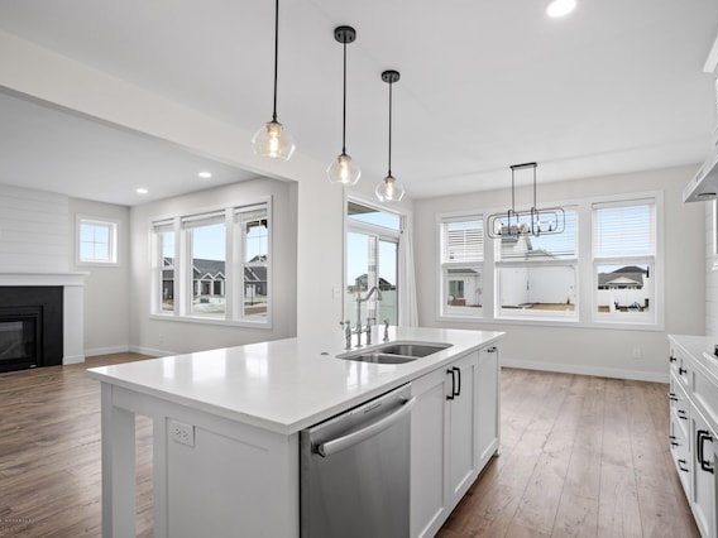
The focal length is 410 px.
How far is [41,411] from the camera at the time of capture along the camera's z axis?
400cm

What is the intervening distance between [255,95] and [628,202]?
4793mm

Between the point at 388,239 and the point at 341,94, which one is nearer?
the point at 341,94

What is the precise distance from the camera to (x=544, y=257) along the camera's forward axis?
590 centimetres

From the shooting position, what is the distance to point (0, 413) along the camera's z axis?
3949 mm

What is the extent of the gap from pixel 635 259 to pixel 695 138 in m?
1.70

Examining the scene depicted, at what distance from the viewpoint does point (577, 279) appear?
18.6ft

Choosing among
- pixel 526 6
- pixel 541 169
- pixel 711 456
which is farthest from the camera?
pixel 541 169

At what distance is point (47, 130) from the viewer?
12.8 feet

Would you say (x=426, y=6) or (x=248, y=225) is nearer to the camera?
(x=426, y=6)

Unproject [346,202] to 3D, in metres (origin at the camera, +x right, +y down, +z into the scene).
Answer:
(-0.15, -0.86, 5.33)

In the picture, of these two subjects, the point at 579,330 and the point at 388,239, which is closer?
the point at 579,330

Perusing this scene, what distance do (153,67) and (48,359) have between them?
541 centimetres

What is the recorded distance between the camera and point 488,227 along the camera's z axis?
20.7ft

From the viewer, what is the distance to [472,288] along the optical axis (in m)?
6.50

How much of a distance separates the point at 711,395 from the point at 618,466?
1397 mm

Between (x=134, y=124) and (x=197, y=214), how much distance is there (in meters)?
3.26

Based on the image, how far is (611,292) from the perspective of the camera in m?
5.44

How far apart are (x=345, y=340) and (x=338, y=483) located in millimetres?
1300

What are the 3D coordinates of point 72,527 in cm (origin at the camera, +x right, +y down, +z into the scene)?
(-146, 132, 211)

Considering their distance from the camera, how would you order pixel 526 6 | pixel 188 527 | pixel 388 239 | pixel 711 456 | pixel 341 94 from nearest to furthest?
pixel 188 527 < pixel 711 456 < pixel 526 6 < pixel 341 94 < pixel 388 239

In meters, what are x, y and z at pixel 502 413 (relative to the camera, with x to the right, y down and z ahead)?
(1.35, 1.36, 3.86)

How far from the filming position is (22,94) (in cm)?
249
